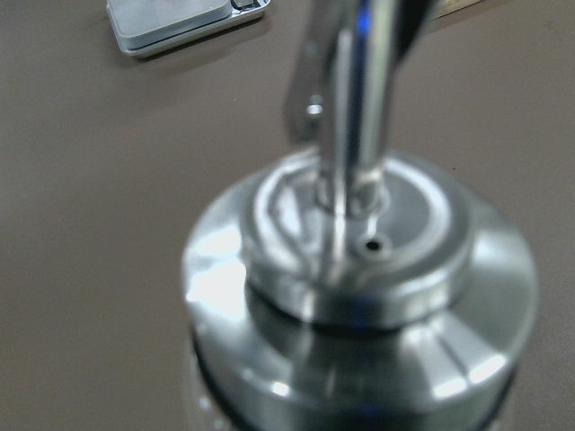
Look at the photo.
camera to the point at column 552, row 308 distance pls
(A) 30.3 cm (B) 14.6 cm (C) 62.9 cm
(A)
how far away is the point at column 526, row 176 from the point at column 491, row 192
(A) 2.1 cm (B) 3.8 cm
(B)
Depth reading at the point at column 526, row 176?
(A) 17.4 cm (B) 37.0 cm
(B)
From where this photo was taken, how far away is the point at column 491, row 192?
(A) 17.0 cm (B) 77.9 cm (C) 36.4 cm
(C)
From this vantage point, how far off is the point at column 184, row 337?
(A) 54.4 cm (B) 32.2 cm
(B)
Looking at this photo, what's the depth of the point at column 393, row 309?
(A) 12.0 cm (B) 19.3 cm (C) 7.5 cm (D) 4.7 cm
(B)
